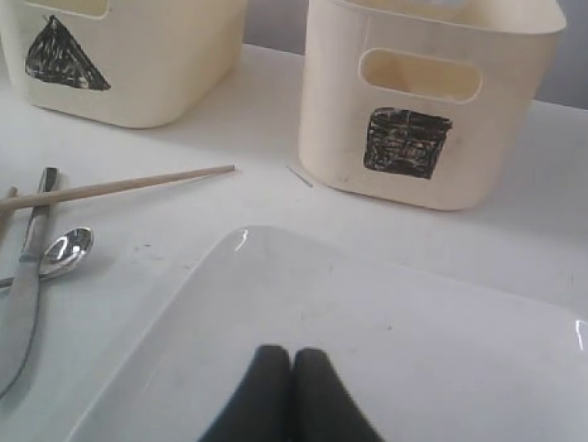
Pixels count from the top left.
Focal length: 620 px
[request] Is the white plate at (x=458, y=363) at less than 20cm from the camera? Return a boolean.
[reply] false
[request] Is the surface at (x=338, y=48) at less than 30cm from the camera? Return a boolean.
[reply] false
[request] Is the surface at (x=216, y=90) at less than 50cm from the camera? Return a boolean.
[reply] false
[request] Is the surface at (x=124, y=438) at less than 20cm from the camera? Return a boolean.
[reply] false
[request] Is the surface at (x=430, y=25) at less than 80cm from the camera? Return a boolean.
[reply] true
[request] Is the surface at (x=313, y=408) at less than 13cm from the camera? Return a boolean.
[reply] true
